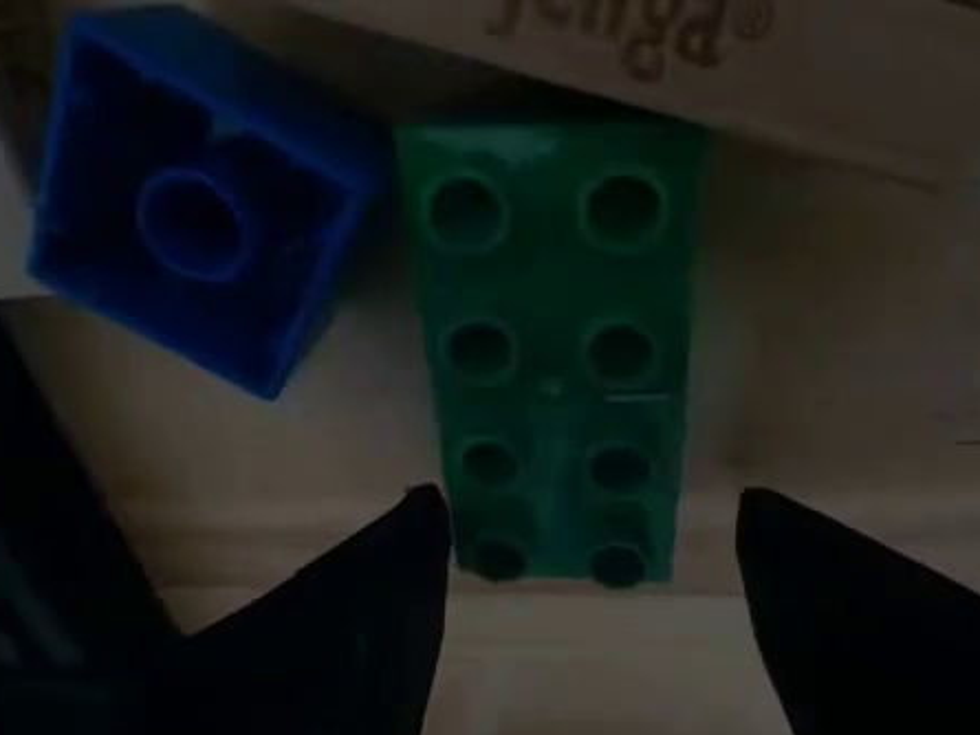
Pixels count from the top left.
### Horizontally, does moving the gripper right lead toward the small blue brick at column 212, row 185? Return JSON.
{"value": false}

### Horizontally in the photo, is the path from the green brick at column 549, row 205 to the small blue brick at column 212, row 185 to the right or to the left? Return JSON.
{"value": "left"}

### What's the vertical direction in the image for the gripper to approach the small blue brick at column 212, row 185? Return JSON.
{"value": "up"}

